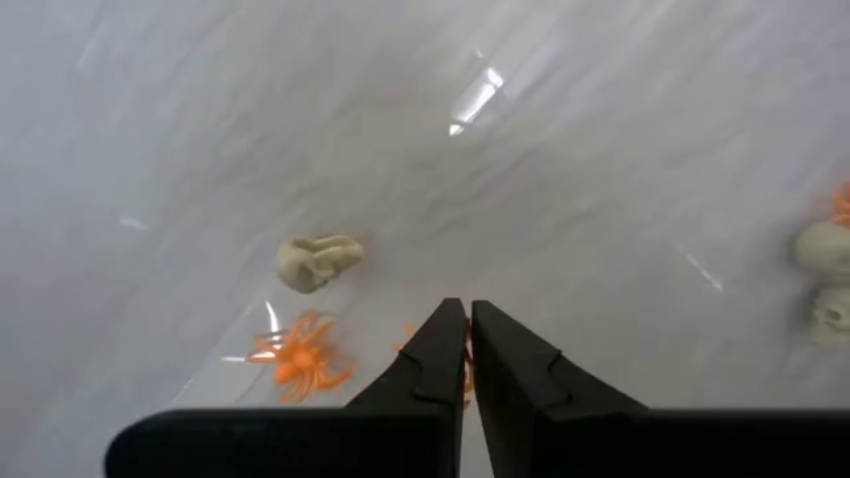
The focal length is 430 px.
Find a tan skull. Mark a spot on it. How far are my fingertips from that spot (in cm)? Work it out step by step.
Where the fingertips would meet: pixel (468, 318), depth ≈ 11.0 cm
Tan skull: pixel (316, 260), depth ≈ 13.0 cm
Ahead = object depth − fingertip depth = 13.0 − 11.0 = 2.0 cm
Right of the fingertips ≈ -4.4 cm
Down from the fingertips ≈ -1.4 cm
Straight-line distance = √(ahead² + right² + down²) = √(2.0² + (-4.4)² + (-1.4)²) = 5.0 cm
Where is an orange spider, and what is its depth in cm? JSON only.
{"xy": [303, 359], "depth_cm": 14.5}
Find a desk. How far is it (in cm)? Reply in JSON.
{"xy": [598, 159], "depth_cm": 13.3}
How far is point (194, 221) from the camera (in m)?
0.127
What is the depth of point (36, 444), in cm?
14.6
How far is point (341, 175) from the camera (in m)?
0.127
